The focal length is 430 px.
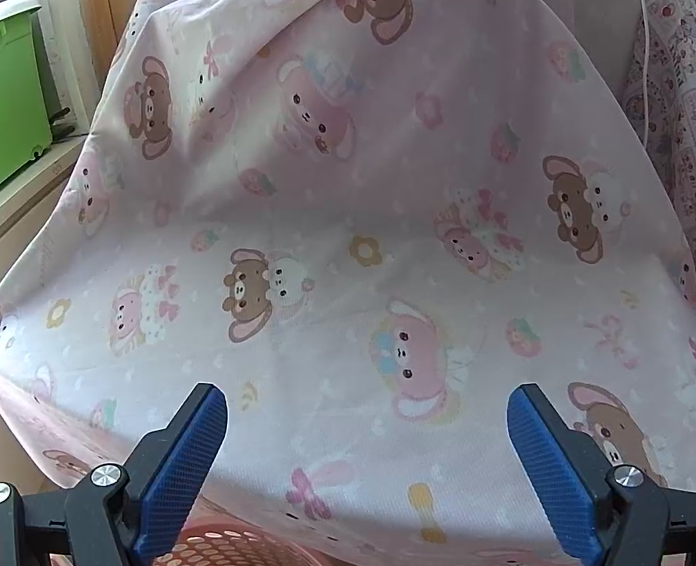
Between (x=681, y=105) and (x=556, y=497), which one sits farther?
(x=681, y=105)

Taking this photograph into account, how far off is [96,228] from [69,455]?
0.249m

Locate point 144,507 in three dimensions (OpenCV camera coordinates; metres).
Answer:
(-0.039, 0.042, 0.065)

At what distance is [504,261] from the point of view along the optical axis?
0.301 meters

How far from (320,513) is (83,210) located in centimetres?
33.6

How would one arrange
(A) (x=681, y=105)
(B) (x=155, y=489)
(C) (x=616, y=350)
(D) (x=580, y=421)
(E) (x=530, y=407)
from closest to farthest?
1. (B) (x=155, y=489)
2. (E) (x=530, y=407)
3. (D) (x=580, y=421)
4. (C) (x=616, y=350)
5. (A) (x=681, y=105)

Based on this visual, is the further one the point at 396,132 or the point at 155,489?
the point at 396,132

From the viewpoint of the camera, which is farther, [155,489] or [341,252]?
[341,252]

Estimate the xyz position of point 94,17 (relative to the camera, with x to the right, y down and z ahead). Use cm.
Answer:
(-50.2, -50.8, 59.4)

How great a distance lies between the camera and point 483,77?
257 millimetres

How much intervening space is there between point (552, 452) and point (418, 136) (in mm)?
253

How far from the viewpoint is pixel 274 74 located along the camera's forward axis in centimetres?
28.6

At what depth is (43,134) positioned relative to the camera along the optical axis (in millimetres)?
548

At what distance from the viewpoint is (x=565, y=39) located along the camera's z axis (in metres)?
0.240

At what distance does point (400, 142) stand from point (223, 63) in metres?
0.147

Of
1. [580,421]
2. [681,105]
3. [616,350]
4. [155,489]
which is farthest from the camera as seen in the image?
[681,105]

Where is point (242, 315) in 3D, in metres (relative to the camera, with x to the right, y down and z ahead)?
(-0.072, 0.022, 0.283)

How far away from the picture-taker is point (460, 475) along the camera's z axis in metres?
0.185

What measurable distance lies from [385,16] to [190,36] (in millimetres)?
166

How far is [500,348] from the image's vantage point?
24.2 cm

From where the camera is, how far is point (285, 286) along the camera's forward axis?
301mm

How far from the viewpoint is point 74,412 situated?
0.742 ft

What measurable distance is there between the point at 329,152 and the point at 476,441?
227 millimetres
